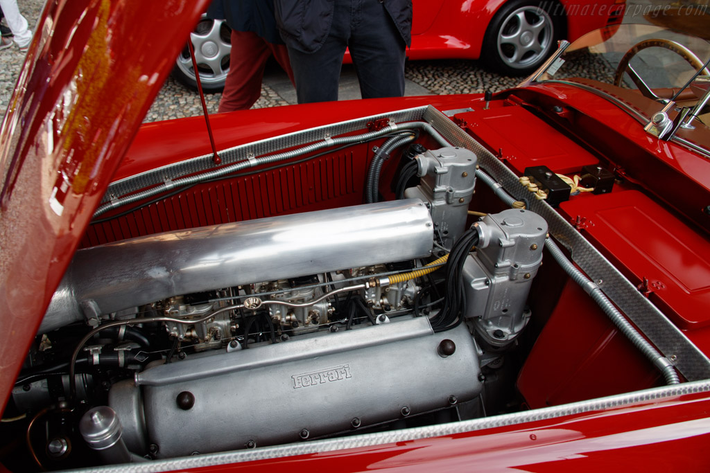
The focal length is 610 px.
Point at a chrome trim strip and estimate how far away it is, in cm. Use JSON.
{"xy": [248, 151], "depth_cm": 139.3}
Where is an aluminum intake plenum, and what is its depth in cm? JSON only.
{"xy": [238, 256], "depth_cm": 106.4}
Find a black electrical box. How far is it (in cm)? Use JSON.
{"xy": [549, 184], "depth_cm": 120.5}
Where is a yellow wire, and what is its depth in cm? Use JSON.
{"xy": [417, 271], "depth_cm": 113.6}
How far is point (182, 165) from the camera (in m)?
1.335
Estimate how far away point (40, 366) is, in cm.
103.7
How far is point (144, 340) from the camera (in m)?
1.102
